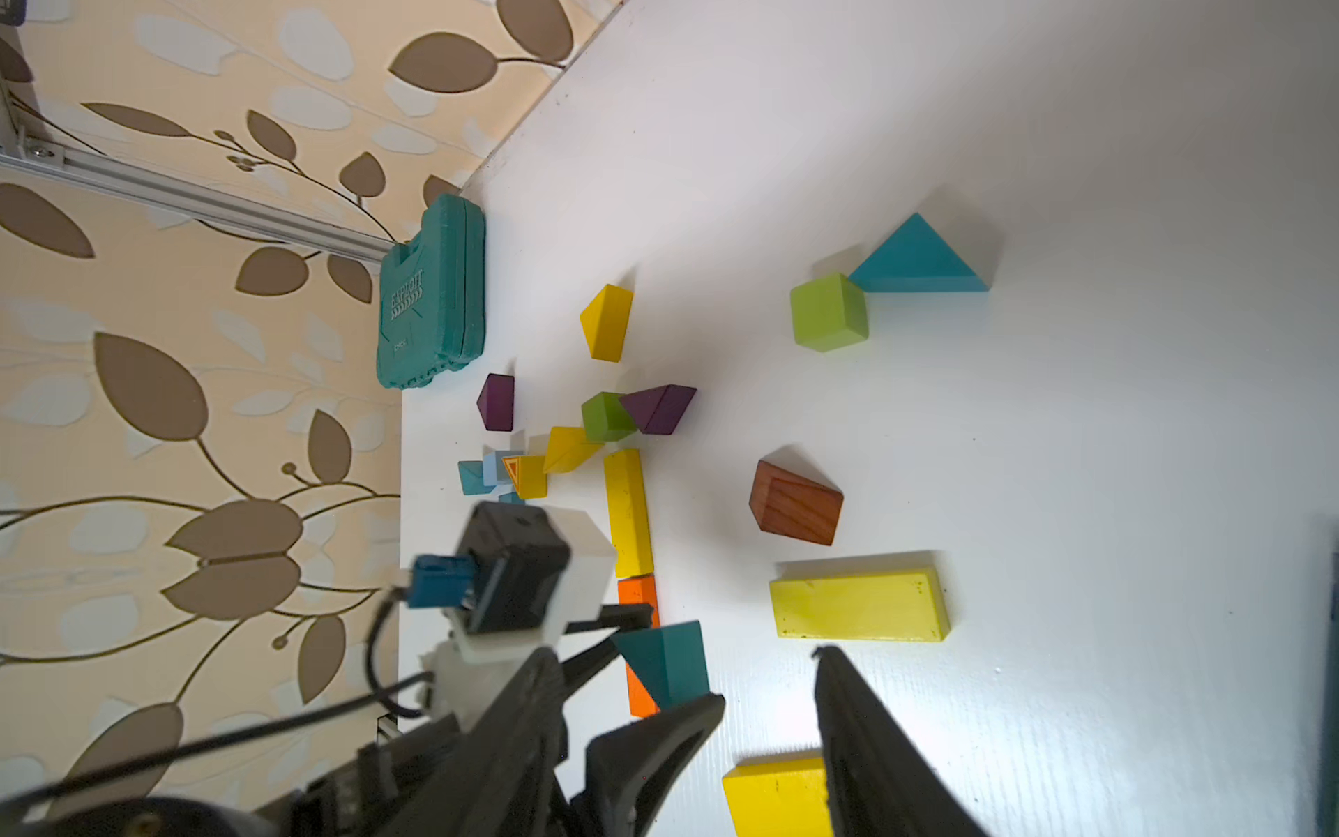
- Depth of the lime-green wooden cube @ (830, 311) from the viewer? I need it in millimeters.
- 241 mm
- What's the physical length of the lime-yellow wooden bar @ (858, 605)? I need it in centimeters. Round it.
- 9 cm
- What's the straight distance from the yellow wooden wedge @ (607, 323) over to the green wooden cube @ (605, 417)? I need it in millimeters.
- 76 mm
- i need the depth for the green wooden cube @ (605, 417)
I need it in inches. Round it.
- 14 in
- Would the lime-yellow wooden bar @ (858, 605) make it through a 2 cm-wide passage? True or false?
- false
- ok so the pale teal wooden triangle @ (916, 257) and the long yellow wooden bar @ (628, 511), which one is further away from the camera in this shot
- the long yellow wooden bar
